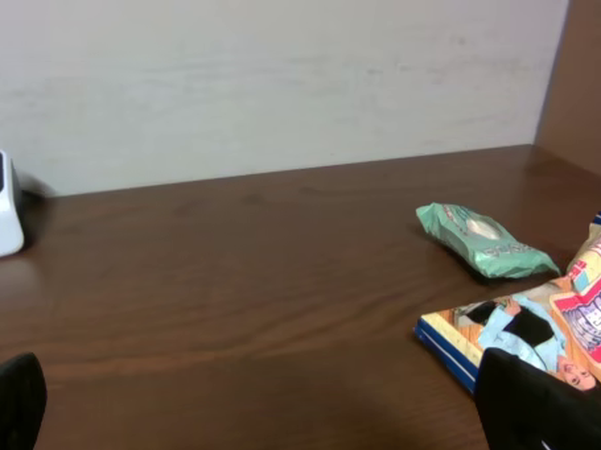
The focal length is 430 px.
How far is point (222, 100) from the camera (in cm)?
56.3
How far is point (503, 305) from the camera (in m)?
0.281
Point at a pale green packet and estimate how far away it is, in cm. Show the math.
Position in the image: (465, 230)
Endpoints: (424, 206), (529, 273)
Span in pixels = sqrt((529 - 424)**2 + (273 - 206)**2) = 125 px
True span ~ 11.1 cm
Depth = focal length * true span / span in pixels = 430 * 11.1 / 125 = 38.2 cm
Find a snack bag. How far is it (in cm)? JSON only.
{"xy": [589, 327], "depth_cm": 28.9}
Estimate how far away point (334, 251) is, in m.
0.437
